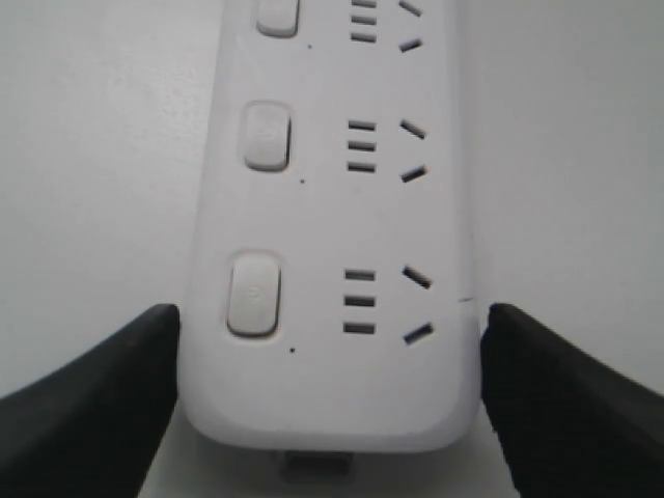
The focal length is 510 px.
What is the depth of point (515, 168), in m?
0.176
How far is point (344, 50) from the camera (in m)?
0.140
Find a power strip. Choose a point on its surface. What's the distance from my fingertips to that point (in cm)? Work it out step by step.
Where the fingertips would meet: at (337, 361), depth ≈ 12.0 cm
Power strip: at (330, 339), depth ≈ 11.4 cm
Ahead = object depth − fingertip depth = 11.4 − 12.0 = -0.6 cm
Right of the fingertips ≈ -0.2 cm
Down from the fingertips ≈ -0.6 cm
Straight-line distance = √(ahead² + right² + down²) = √((-0.6)² + (-0.2)² + (-0.6)²) = 0.9 cm
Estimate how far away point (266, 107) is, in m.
0.131
